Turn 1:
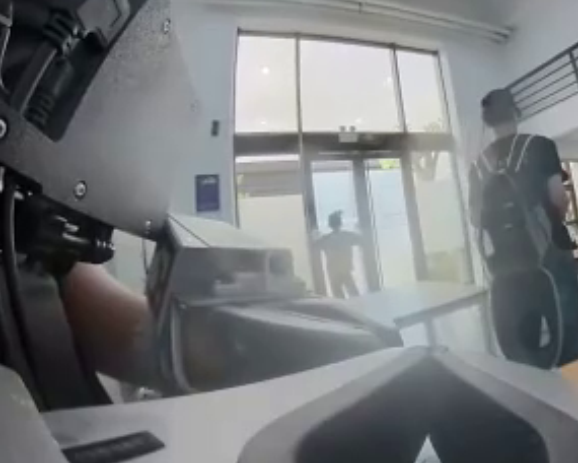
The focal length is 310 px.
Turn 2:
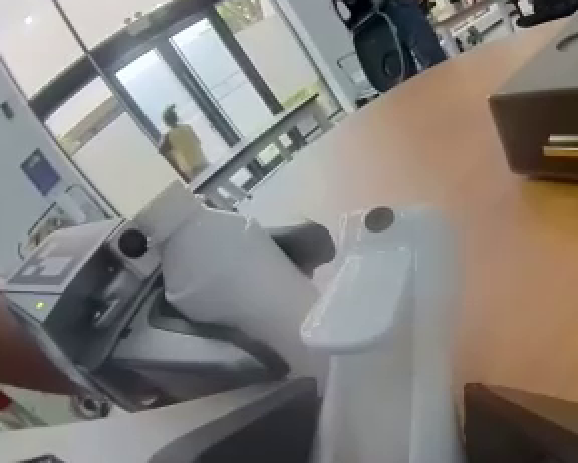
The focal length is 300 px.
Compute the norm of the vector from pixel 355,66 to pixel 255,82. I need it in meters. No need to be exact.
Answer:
About 2.1 m
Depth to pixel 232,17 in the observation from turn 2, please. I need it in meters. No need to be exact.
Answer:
About 5.3 m
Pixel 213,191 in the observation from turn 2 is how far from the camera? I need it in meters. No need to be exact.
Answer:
About 2.0 m
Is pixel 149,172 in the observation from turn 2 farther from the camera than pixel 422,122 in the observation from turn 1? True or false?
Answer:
False
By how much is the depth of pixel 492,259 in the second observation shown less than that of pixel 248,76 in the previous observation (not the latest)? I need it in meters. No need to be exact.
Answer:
5.6 m
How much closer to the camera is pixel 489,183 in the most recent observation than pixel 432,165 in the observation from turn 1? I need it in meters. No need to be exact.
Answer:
5.9 m
